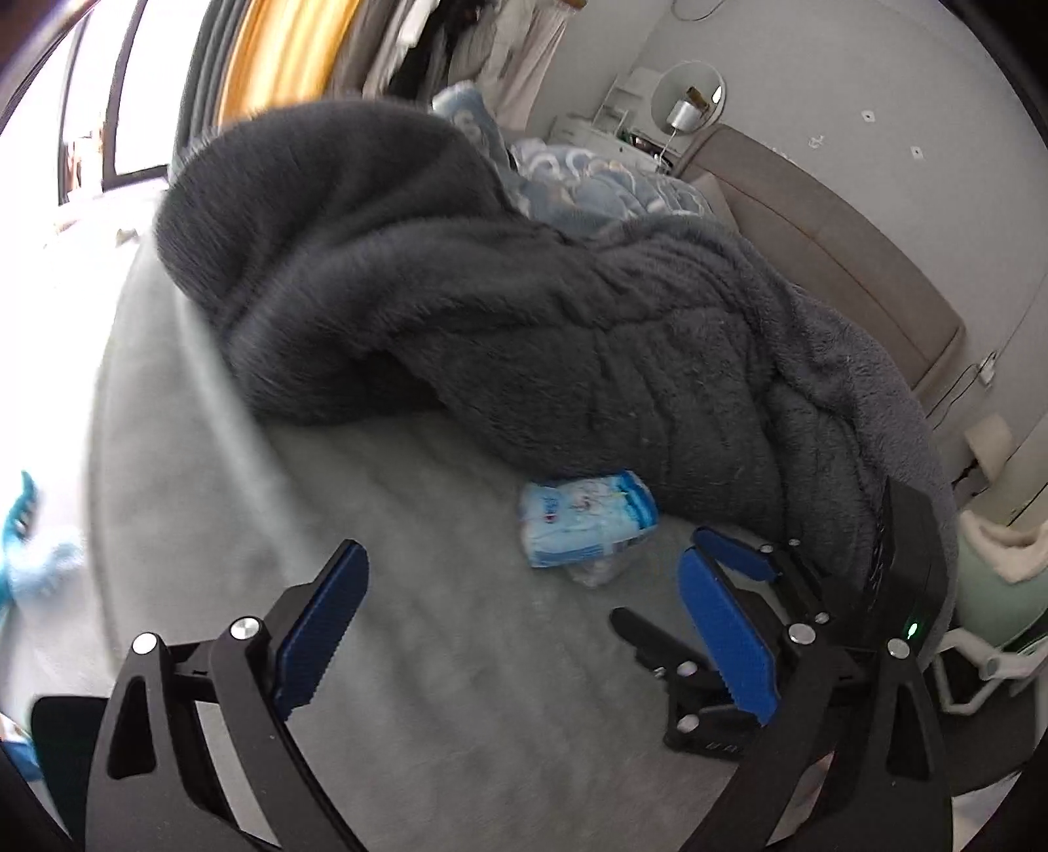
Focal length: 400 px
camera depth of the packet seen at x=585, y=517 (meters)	0.212
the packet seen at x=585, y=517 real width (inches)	2.9
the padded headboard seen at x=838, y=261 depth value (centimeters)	114.9
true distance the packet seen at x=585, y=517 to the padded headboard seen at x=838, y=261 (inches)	68.4
